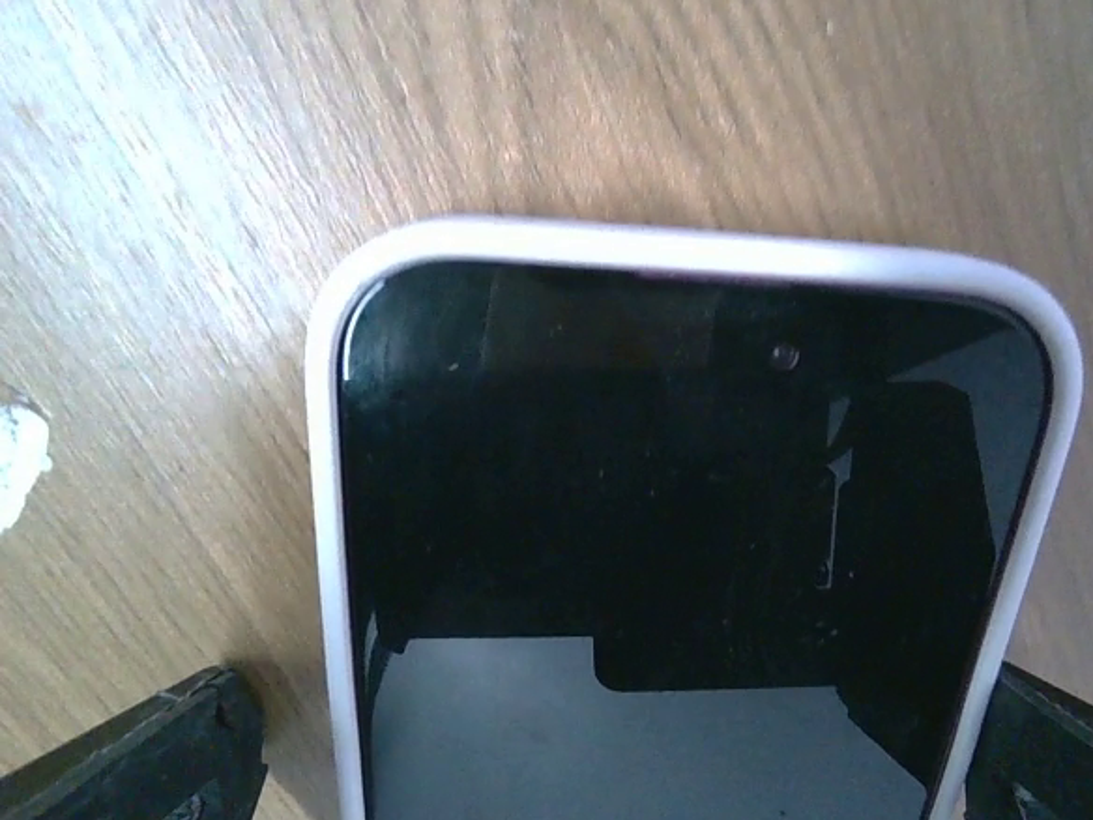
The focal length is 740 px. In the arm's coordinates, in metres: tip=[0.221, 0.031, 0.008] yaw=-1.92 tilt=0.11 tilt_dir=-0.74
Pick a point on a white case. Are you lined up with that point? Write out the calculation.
White case: pixel (693, 620)
Where the gripper would land: (605, 704)
Gap right in the picture ≈ 0.010 m
Gap up in the picture ≈ 0.017 m
Picture right, in the arm's axes = (cos(yaw), sin(yaw)) = (cos(-1.92), sin(-1.92)) = (-0.342, -0.940)
Picture up, in the arm's axes = (-sin(yaw), cos(yaw)) = (0.940, -0.342)
Move = gap right * picture right + gap up * picture up = 0.010 * (-0.342, -0.940) + 0.017 * (0.940, -0.342) = (0.013, -0.015) m
Target = tip + move = (0.221, 0.031) + (0.013, -0.015) = (0.234, 0.016) m
Distance to move = sqrt(0.013^2 + (-0.015)^2) = 0.01985 m
Lined up (within 0.02 m)? 0.01985 < 0.02, so yes
